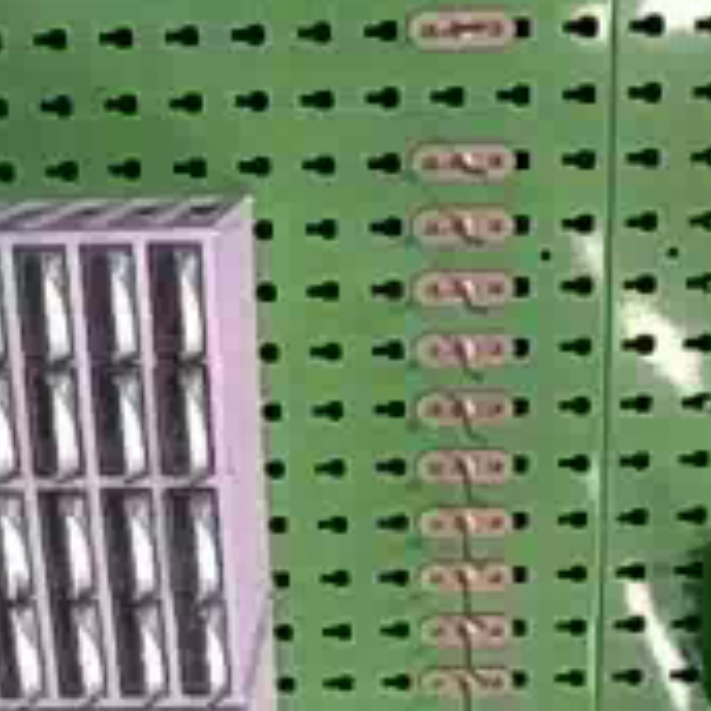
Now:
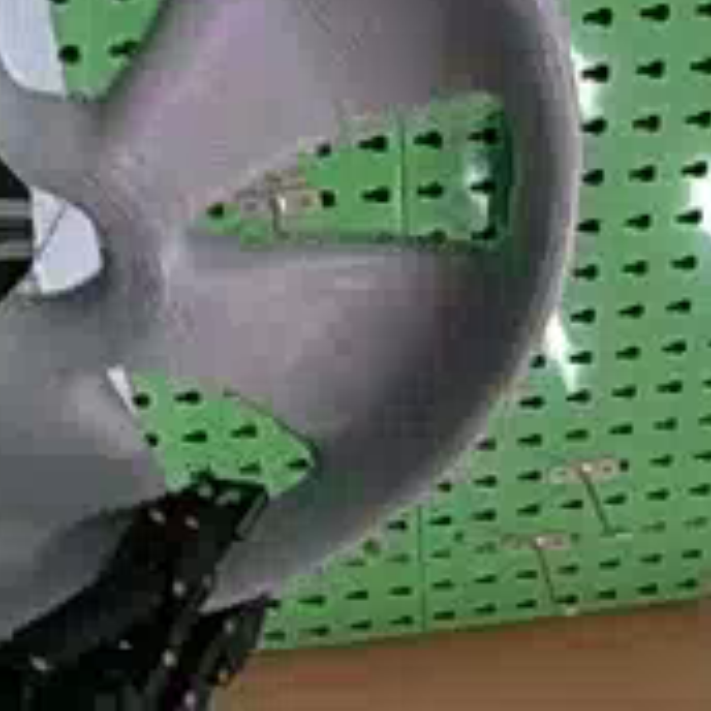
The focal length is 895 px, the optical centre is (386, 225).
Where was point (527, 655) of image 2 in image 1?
out of view
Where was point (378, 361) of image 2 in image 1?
out of view
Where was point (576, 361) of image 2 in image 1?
out of view
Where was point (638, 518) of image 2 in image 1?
out of view
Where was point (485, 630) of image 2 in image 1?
out of view
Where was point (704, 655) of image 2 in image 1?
out of view
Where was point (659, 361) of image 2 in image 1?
out of view
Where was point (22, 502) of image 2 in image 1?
out of view
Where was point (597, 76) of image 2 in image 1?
out of view
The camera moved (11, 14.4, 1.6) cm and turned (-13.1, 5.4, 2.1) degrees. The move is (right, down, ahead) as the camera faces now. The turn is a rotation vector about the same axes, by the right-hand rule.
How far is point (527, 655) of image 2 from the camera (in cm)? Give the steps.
In image 1: out of view, so can't triangulate
Depth ≈ 104.7 cm
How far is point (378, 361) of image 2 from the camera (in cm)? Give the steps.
In image 1: out of view, so can't triangulate
Depth ≈ 28.4 cm
